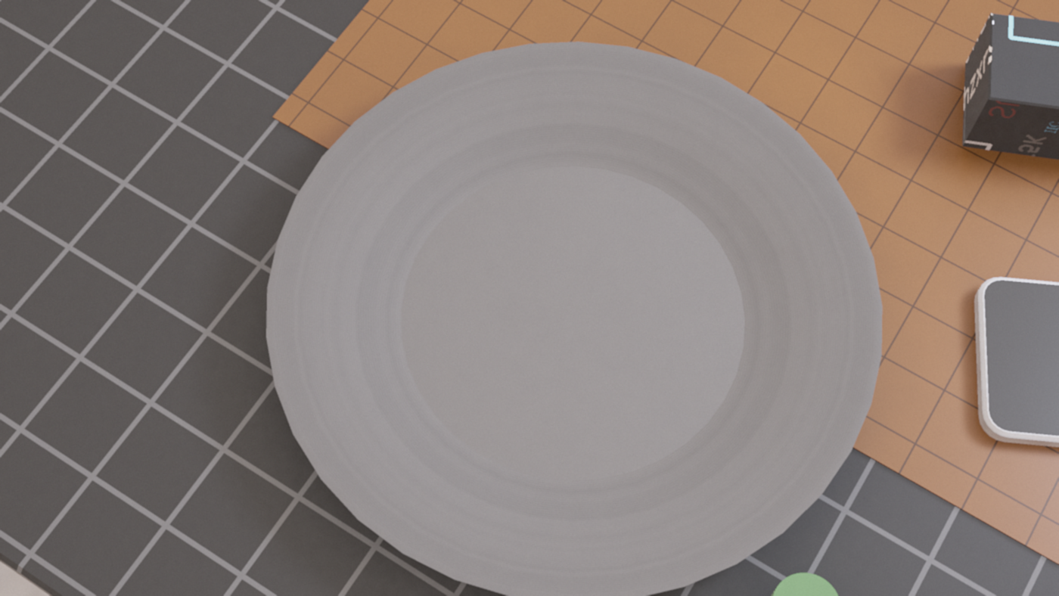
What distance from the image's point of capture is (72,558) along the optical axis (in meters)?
0.534

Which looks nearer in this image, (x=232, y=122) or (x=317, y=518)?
(x=317, y=518)

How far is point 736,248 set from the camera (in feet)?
1.915

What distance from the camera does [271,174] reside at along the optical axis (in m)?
0.604

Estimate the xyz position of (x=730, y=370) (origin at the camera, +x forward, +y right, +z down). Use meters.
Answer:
(0.563, 0.079, 0.029)

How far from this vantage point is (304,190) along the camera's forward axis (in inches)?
22.66

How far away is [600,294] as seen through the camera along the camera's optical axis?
57.6cm

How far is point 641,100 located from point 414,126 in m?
0.096

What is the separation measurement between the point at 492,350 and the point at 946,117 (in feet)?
0.740

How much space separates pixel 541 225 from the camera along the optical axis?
58.9 cm

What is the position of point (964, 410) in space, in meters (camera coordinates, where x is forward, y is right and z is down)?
(0.561, 0.171, 0.044)

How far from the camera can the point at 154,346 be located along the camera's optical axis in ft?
1.872

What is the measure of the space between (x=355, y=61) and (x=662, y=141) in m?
0.141

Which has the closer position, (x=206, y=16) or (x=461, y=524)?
(x=461, y=524)

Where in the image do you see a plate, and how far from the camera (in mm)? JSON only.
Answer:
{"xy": [574, 321], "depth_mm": 571}

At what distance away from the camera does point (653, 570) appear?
513 millimetres

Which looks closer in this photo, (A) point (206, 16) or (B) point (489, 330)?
(B) point (489, 330)

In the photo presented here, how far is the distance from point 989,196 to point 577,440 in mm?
208
